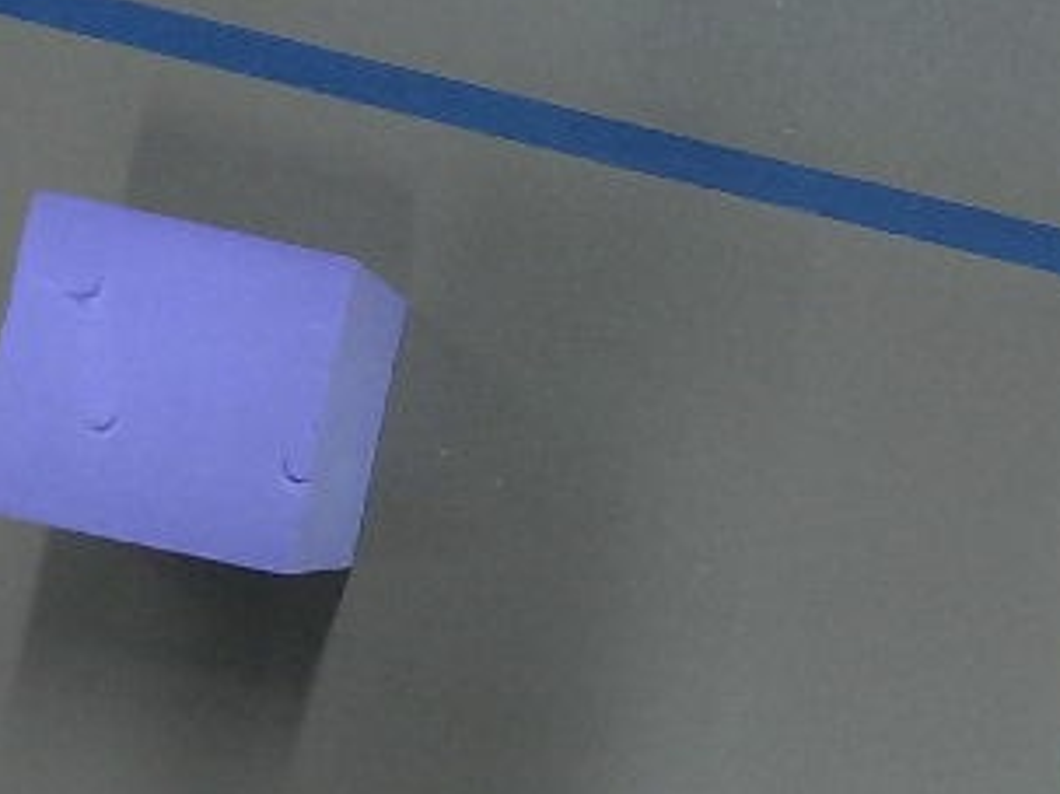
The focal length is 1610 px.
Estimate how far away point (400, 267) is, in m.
0.359
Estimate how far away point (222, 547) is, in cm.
29.6
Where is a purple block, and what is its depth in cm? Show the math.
Position in the image: (187, 379)
Edge pixels: (154, 547), (220, 232)
Apparent span = √((220 - 154)² + (547 - 232)²) = 322 px
Actual span ≈ 5.9 cm
Depth = focal length · actual span / apparent span = 1610 · 5.9 / 322 = 29.5 cm
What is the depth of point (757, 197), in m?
0.362
